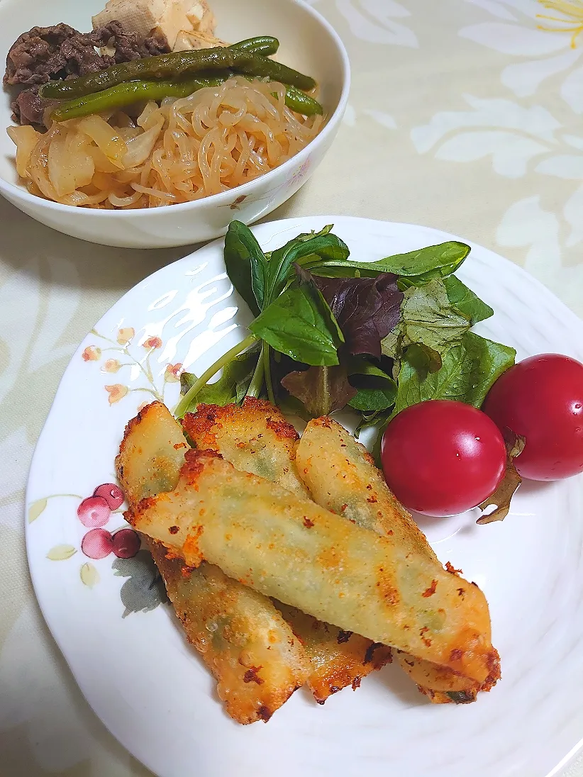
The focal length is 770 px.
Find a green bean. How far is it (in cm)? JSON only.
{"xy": [182, 66], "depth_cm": 25.0}
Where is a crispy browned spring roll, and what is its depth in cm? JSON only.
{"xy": [320, 565], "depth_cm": 18.3}
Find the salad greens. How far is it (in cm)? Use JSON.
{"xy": [350, 331], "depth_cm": 21.4}
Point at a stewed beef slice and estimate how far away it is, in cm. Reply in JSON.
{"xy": [67, 59], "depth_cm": 25.5}
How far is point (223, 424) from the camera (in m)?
0.210
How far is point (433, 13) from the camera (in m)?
0.345
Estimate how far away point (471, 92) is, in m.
0.322
